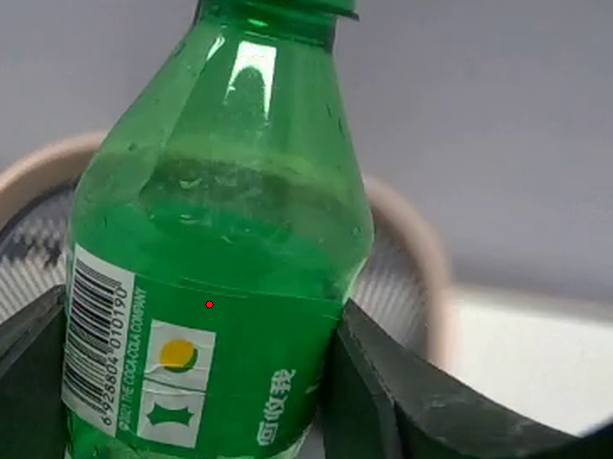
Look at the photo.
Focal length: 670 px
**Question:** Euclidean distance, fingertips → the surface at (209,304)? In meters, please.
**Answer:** Roughly 0.045 meters

